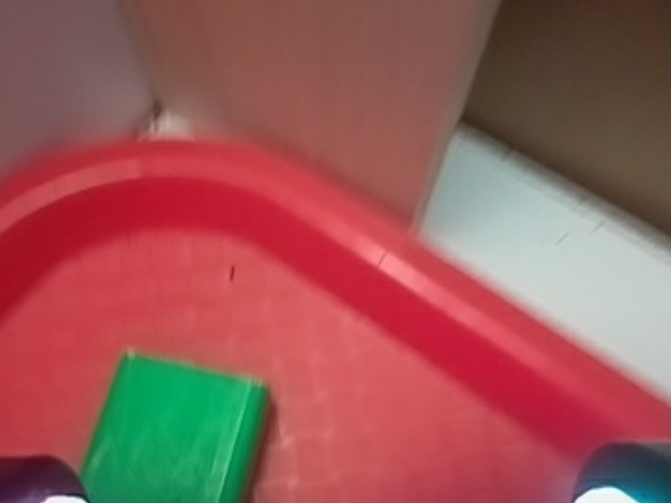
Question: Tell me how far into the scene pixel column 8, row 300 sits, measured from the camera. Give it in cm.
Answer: 13.3

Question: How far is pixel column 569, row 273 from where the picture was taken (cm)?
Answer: 14.6

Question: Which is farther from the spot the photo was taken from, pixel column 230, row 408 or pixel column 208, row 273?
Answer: pixel column 208, row 273

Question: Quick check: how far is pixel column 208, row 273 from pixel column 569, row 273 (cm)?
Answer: 8.4

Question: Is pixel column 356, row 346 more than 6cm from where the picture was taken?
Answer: yes

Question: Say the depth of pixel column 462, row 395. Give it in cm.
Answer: 13.1

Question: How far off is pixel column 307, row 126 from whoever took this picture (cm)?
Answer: 12.5

